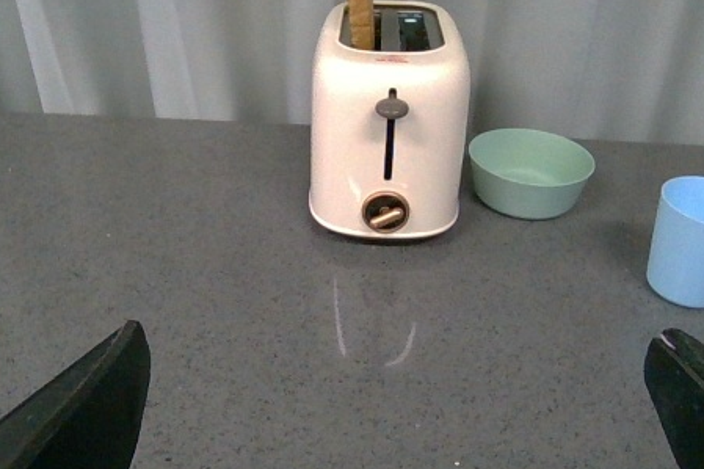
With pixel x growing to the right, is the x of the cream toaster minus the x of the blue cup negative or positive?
negative
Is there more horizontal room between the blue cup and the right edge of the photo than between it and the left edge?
no
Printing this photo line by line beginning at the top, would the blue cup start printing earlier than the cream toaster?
no
